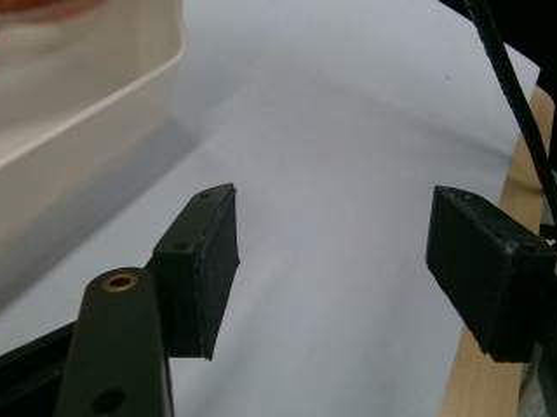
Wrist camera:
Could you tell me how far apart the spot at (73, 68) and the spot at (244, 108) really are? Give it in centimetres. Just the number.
9.8
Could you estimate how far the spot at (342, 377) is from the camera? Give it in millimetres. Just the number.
169
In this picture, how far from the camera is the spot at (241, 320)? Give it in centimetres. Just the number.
17.0
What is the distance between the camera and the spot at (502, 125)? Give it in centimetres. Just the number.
32.1
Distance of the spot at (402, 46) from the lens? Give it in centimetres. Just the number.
34.0
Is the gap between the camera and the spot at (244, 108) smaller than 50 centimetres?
Yes.
